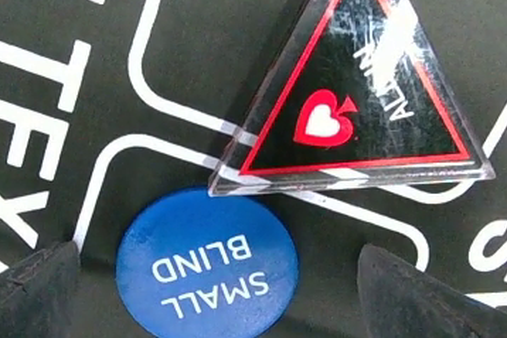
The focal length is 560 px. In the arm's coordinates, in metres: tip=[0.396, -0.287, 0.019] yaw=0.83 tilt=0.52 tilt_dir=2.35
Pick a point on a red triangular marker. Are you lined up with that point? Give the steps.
Red triangular marker: at (356, 79)
Where the gripper would land: (217, 257)
Offset right in the picture: about 0.032 m
Offset up in the picture: about 0.048 m
Picture right, in the arm's axes = (cos(yaw), sin(yaw)) = (cos(0.83), sin(0.83)) = (0.675, 0.738)
Picture up, in the arm's axes = (-sin(yaw), cos(yaw)) = (-0.738, 0.675)
Move = offset right * picture right + offset up * picture up = 0.032 * (0.675, 0.738) + 0.048 * (-0.738, 0.675) = (-0.014, 0.056) m
Target = tip + move = (0.396, -0.287) + (-0.014, 0.056) = (0.382, -0.231) m
Length of the move = sqrt((-0.014)^2 + 0.056^2) = 0.058 m
Lined up (within 0.02 m)? 0.058 >= 0.02, so no
